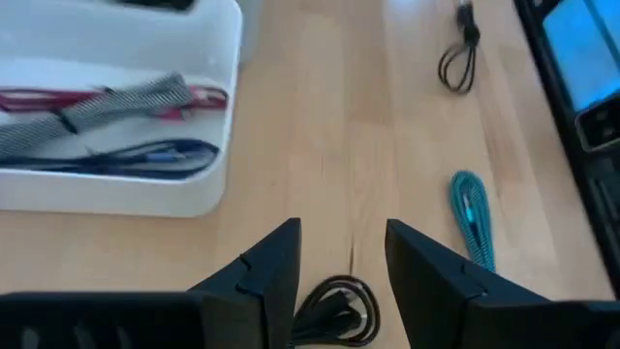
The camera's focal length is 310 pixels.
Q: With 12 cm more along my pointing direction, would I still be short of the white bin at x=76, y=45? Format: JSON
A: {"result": true}
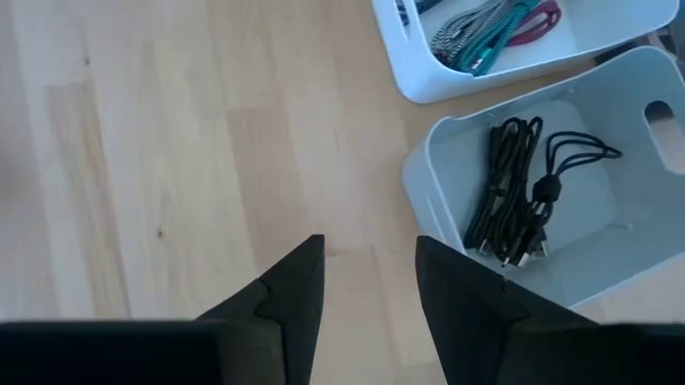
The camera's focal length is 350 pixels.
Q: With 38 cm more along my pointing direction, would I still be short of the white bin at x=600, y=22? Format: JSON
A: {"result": false}
